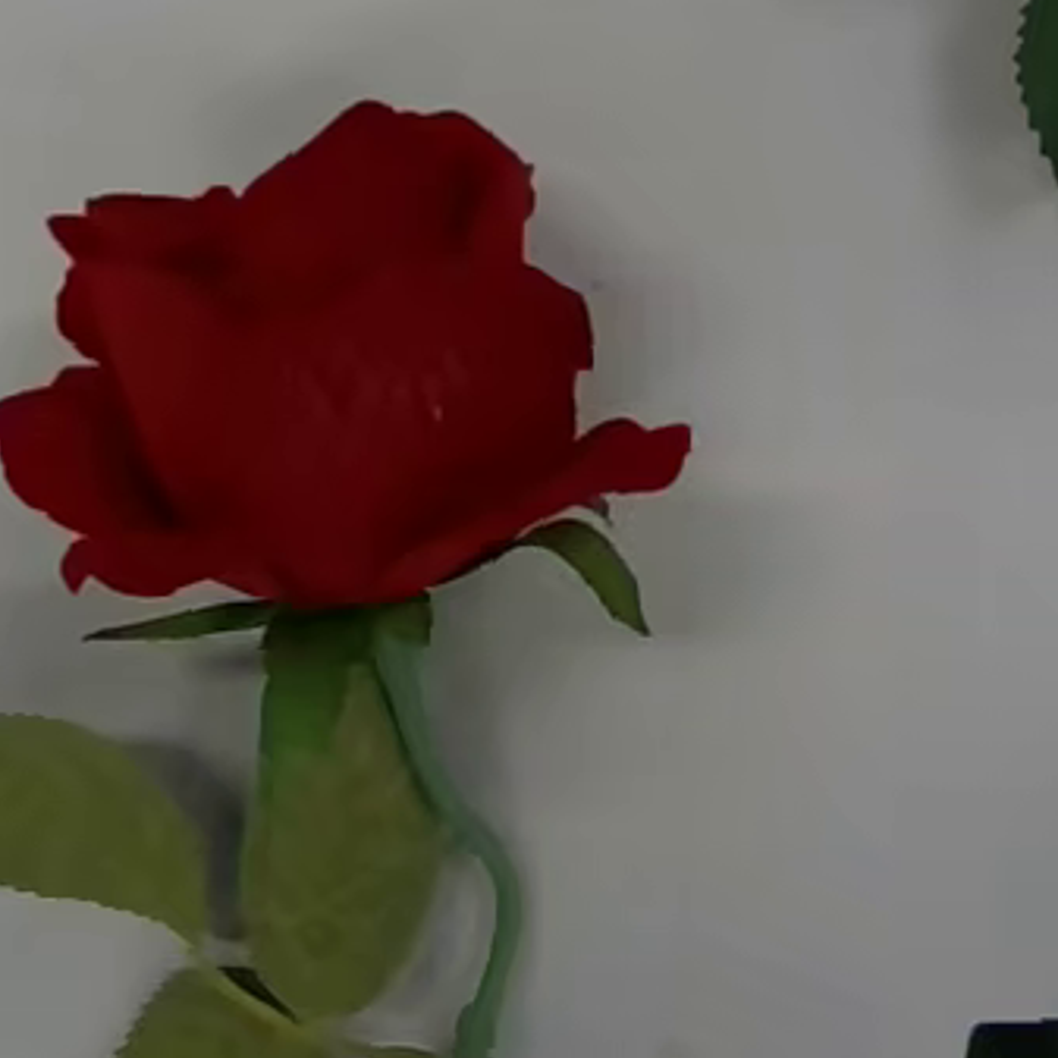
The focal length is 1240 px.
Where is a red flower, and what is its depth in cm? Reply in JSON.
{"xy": [378, 359], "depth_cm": 14.8}
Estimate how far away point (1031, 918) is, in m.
0.196
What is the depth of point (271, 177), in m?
0.147
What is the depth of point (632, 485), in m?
0.161
